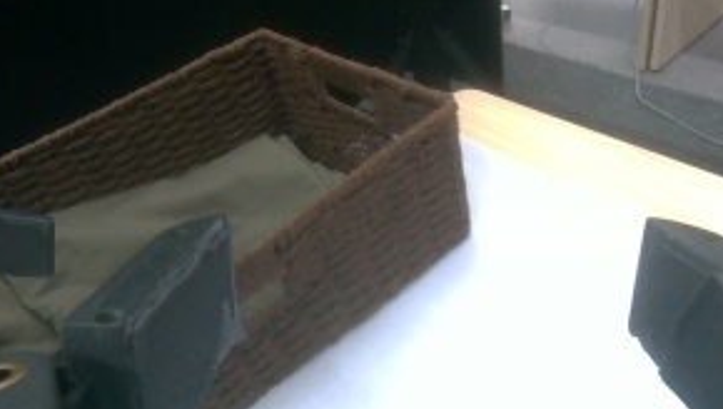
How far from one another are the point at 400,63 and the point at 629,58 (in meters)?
0.792

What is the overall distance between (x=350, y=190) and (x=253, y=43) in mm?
263

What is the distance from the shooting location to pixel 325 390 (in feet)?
1.163

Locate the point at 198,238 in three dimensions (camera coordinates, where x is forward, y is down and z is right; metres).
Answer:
(0.085, 0.005, -0.025)

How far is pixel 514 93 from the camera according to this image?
5.778 ft

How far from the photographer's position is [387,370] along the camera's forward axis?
1.164ft

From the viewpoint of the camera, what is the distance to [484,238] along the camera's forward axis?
41.9cm

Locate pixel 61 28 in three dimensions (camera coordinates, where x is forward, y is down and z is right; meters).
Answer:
(1.035, -0.329, -0.561)

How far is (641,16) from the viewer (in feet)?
5.206

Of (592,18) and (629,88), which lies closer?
(629,88)

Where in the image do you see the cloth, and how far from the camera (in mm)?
[180,208], 482 mm

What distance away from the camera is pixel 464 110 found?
586 mm

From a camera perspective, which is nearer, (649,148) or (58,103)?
(58,103)

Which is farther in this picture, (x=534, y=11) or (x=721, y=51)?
(x=534, y=11)

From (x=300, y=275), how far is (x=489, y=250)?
0.158m

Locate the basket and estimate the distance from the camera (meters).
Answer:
(380, 195), 0.340 meters

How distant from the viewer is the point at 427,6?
58.33 inches

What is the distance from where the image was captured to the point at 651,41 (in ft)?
5.273

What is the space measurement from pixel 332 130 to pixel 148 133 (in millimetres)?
166
